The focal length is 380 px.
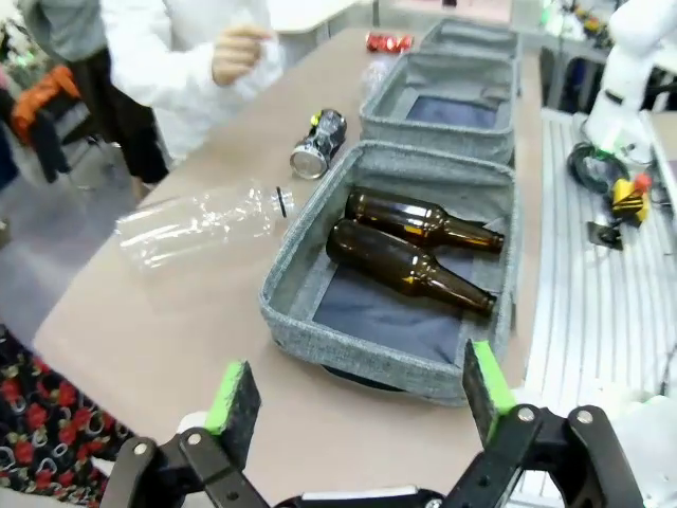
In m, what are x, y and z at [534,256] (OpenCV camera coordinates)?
(0.252, -0.004, 0.452)

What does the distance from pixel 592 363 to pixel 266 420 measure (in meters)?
0.470

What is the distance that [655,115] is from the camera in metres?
0.817

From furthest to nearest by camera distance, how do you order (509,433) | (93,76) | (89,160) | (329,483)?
(89,160), (93,76), (329,483), (509,433)

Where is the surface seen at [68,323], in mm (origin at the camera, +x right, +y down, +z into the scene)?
(-373, 87, 432)

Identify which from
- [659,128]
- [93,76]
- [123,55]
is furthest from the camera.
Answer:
[93,76]

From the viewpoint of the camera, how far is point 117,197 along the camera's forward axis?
6.813 ft

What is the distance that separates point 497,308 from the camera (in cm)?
35.4

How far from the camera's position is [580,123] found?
0.884 metres

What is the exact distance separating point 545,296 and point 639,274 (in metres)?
0.231

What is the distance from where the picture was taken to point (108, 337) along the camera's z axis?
16.41 inches

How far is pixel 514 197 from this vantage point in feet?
1.328

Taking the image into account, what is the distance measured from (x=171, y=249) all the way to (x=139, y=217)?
6.7 cm

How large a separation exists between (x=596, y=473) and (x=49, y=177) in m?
2.798

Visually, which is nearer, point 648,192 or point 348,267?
point 348,267

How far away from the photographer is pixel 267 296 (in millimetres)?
354

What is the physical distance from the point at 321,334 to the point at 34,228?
2683 millimetres

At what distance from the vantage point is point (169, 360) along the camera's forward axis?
0.394m

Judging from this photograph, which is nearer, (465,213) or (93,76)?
(465,213)

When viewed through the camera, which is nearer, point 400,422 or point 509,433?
point 509,433

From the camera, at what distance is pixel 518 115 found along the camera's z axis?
2.182ft

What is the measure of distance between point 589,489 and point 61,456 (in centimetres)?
89.8

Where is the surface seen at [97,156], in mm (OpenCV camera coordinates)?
(-1831, -789, 2438)
